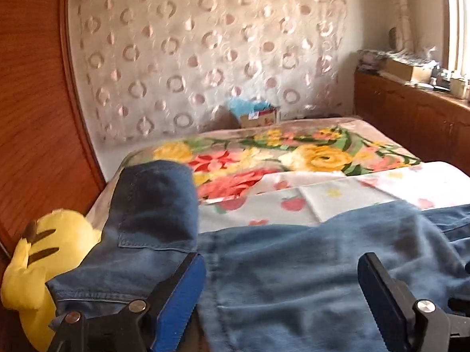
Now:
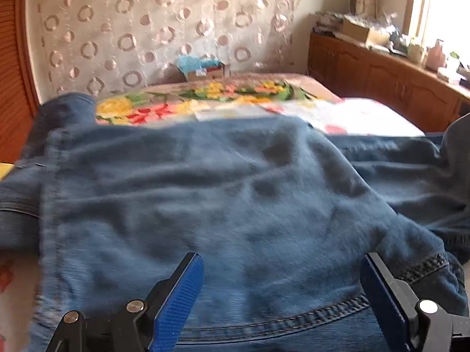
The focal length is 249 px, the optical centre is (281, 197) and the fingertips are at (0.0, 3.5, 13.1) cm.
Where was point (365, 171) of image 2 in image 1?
[458, 248]
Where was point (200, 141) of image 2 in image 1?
[345, 239]
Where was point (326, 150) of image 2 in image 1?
[436, 237]
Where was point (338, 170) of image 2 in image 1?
[446, 254]
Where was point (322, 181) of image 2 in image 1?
[436, 265]
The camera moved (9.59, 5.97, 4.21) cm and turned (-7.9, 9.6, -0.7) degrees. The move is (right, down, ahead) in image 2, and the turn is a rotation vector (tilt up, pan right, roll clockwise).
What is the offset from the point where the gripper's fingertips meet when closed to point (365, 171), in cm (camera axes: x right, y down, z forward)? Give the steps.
In image 1: (458, 248)
Lens distortion: too large to triangulate
Estimated depth: about 25.5 cm
Right of the camera: about 9.0 cm
Down from the camera: about -2.8 cm
Offset = (right, down, depth) - fingertips = (9.0, -2.8, 25.5) - (0.0, 3.5, 13.1) = (9.0, -6.3, 12.4) cm
Between the fingers? no
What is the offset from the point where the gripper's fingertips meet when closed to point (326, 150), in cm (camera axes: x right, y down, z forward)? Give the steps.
In image 1: (436, 237)
Lens distortion: too large to triangulate
Estimated depth: about 23.8 cm
Right of the camera = (x - centre x) * depth / focal length = (326 - 281) * 23.8 / 249 = 4.3 cm
Down from the camera = (y - centre y) * depth / focal length = (150 - 197) * 23.8 / 249 = -4.5 cm
Offset = (right, down, depth) - fingertips = (4.3, -4.5, 23.8) - (0.0, 3.5, 13.1) = (4.3, -8.0, 10.7) cm
Between the fingers? no
